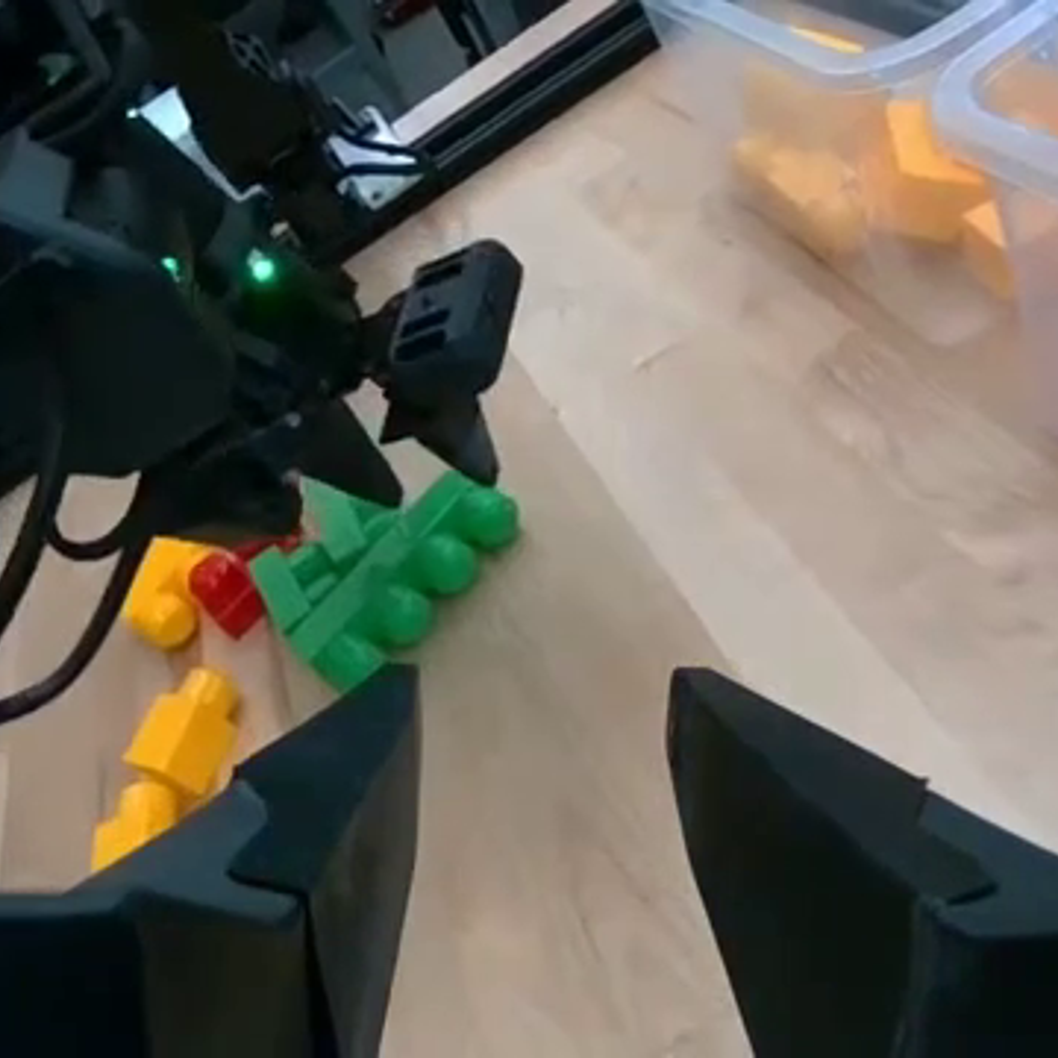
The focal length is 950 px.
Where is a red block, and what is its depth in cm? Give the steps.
Pixel: (221, 589)
Opposite edges: (201, 564), (257, 620)
Size in the image = √((257 − 201)² + (620 − 564)²) = 79 px
Real size ≈ 4.3 cm
Distance = focal length × real size / size in the image = 950 × 4.3 / 79 = 51.7 cm
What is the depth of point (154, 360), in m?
0.270
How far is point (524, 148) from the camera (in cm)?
73.4
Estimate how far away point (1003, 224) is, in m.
0.300
